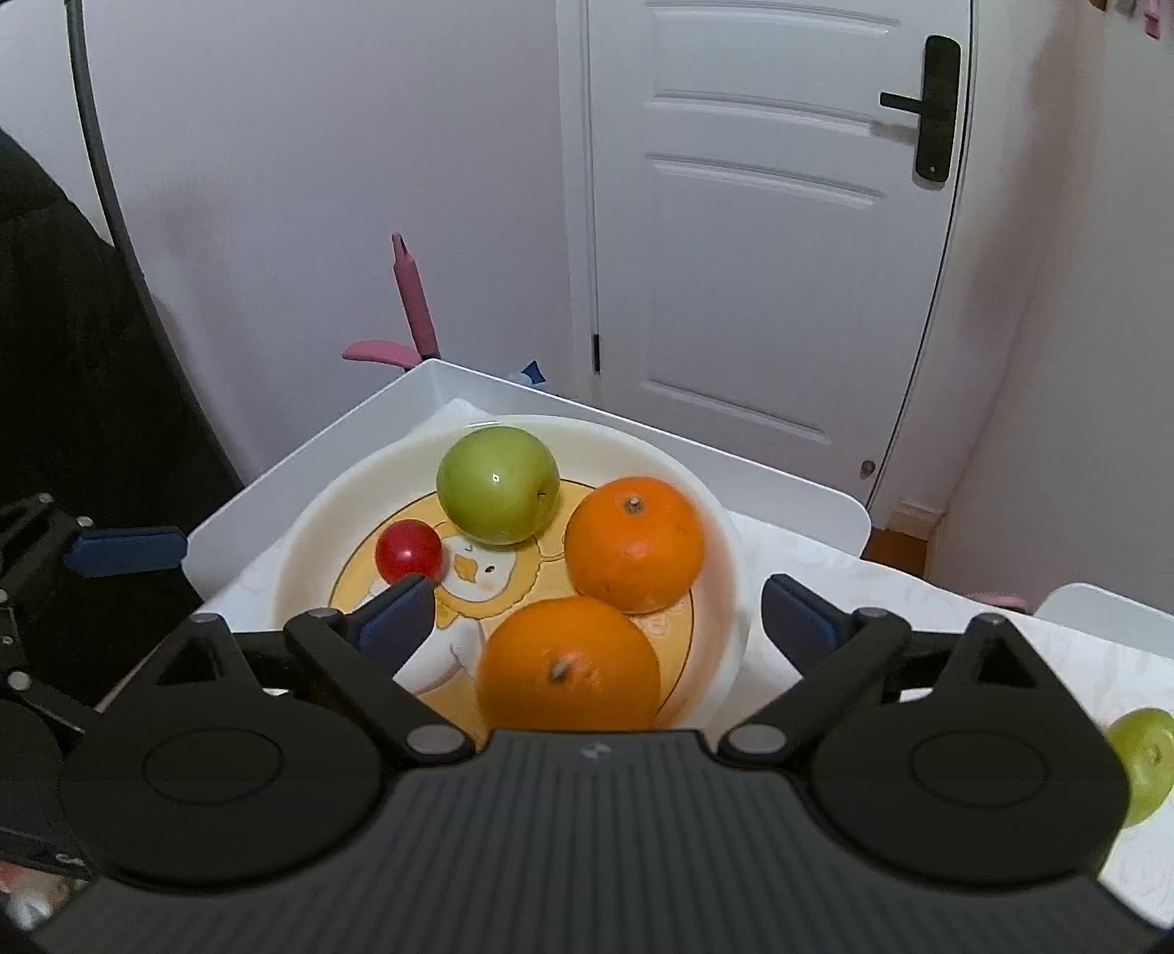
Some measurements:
Query: i need the depth for the big orange @ (633, 538)
Result: roughly 8.1 inches
Query: How far should the jaws open to grab the green fruit @ (499, 475)?
Result: roughly 2.1 inches
